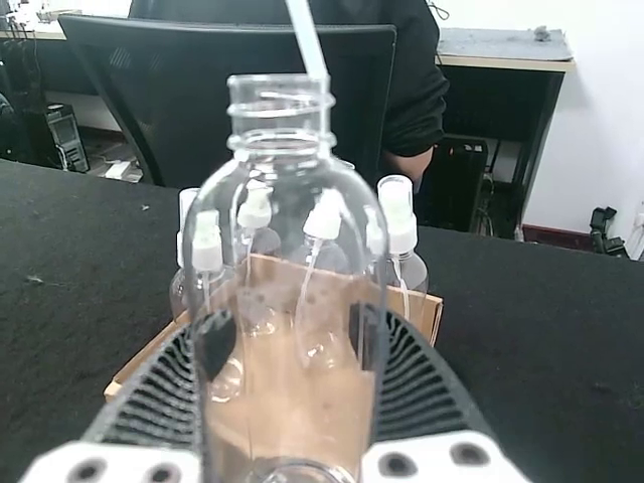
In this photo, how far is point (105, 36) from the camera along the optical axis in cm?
59.0

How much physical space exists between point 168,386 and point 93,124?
233.9cm

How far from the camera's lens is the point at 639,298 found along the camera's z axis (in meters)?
0.36

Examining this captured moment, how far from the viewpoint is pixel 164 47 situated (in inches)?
22.71

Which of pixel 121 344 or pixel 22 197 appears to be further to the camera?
pixel 22 197

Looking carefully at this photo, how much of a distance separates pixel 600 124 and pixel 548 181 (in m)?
0.24

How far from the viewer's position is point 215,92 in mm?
608

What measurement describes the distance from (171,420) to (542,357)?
0.29m

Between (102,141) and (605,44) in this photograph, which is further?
(102,141)

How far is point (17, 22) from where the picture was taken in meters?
1.63

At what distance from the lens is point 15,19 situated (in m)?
1.63

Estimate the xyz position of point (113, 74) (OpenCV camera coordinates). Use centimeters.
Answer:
(-28.0, -22.4, 63.5)

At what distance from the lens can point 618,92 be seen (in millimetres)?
1377

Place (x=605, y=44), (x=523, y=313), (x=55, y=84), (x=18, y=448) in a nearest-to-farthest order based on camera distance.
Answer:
(x=18, y=448), (x=523, y=313), (x=605, y=44), (x=55, y=84)

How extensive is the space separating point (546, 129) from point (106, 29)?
141.8 cm

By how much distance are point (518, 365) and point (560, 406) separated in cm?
3.5

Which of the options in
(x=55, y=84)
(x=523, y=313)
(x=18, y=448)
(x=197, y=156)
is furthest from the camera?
(x=55, y=84)

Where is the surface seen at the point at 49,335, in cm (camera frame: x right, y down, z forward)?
(-19.8, 7.3, 34.1)

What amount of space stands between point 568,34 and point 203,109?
53.12 inches

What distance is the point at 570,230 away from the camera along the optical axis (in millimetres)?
1661

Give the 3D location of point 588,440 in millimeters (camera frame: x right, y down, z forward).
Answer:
(156, 117, 262)

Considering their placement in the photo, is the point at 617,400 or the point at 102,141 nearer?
the point at 617,400

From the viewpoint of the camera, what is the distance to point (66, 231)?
457 millimetres
